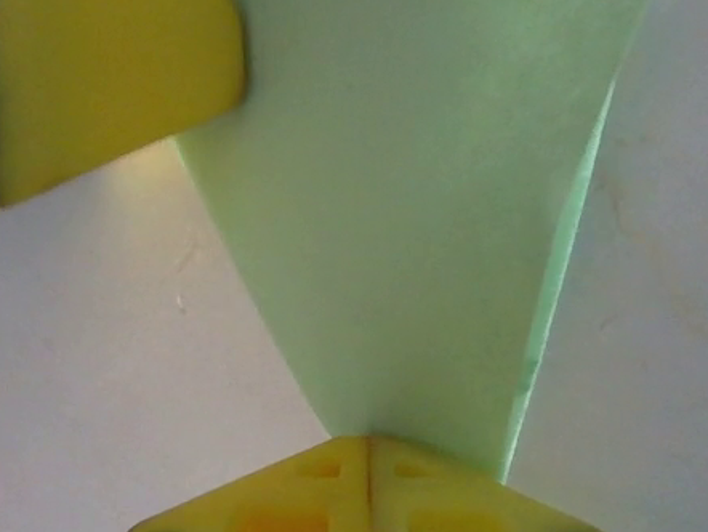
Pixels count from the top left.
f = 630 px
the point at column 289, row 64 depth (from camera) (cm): 9
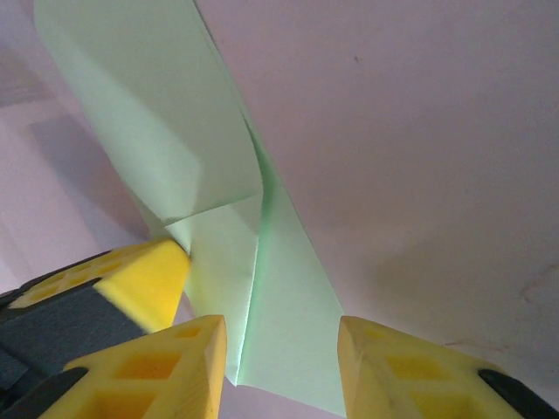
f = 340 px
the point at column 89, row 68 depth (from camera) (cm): 14
